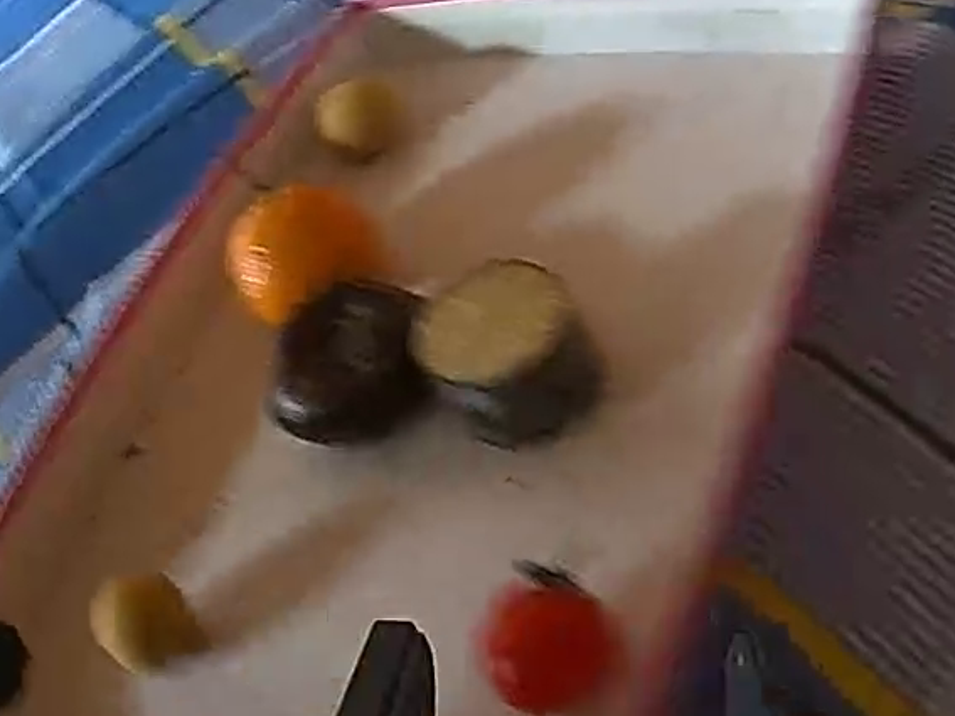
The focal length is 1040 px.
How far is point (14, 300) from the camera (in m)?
0.34
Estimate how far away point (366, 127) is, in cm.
31.5
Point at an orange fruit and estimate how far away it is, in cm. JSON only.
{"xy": [295, 241], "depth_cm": 26.2}
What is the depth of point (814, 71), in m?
0.28
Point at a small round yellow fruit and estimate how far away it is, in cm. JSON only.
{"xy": [361, 112], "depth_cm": 31.3}
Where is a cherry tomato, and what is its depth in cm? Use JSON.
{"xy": [548, 644], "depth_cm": 18.2}
